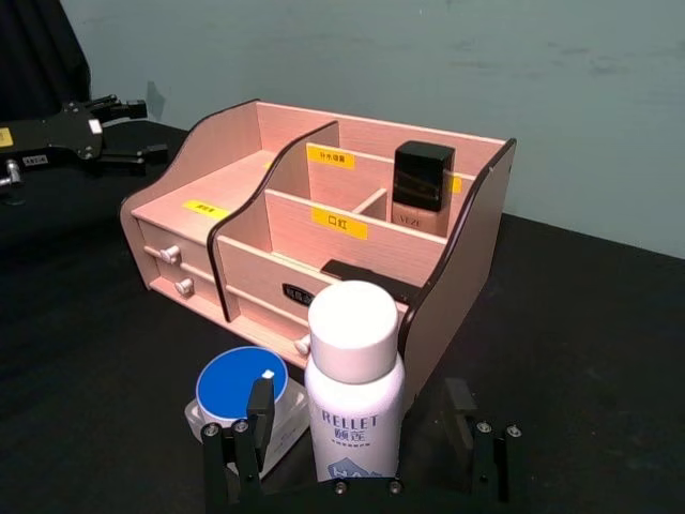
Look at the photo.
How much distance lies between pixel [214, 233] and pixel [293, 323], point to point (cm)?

8.9 centimetres

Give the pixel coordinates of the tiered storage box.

[279, 227]

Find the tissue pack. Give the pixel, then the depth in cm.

No tissue pack in view, so I can't say.

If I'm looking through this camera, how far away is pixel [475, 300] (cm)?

38.1 centimetres

